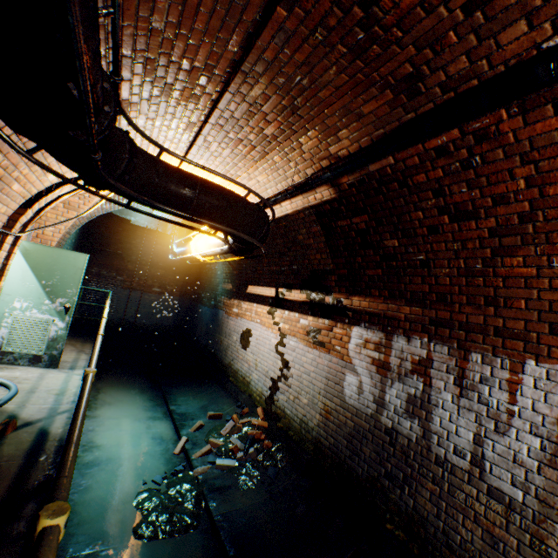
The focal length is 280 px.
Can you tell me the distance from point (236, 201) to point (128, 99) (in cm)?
141

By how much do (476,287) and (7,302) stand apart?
270 inches

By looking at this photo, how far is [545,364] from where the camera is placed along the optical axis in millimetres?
2285

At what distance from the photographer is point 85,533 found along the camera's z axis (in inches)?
122

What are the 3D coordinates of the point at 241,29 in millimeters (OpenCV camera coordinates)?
(-280, -1843, 2059)

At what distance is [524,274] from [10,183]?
506cm

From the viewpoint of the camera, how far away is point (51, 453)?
2.80m

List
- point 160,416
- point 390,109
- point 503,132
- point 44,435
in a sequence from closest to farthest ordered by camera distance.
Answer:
point 503,132 → point 390,109 → point 44,435 → point 160,416

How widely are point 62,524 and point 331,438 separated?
3981mm

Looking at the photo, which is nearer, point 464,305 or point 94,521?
point 464,305

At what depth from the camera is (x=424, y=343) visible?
3178mm

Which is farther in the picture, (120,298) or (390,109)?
(120,298)

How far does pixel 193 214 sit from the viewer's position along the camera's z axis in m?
2.78

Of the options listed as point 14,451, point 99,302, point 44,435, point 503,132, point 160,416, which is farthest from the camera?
point 99,302

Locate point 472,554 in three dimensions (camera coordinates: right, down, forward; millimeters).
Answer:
(1708, 2430, 2457)

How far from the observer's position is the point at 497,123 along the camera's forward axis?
2057 millimetres

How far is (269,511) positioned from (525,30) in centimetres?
524

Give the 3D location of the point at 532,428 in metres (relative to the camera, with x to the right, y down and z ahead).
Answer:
(2.09, 1.23, 2.30)

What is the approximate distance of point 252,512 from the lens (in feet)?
12.1

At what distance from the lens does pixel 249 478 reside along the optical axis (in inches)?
167

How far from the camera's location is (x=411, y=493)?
299cm

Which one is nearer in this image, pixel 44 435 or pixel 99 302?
pixel 44 435

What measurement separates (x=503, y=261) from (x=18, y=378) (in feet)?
21.4
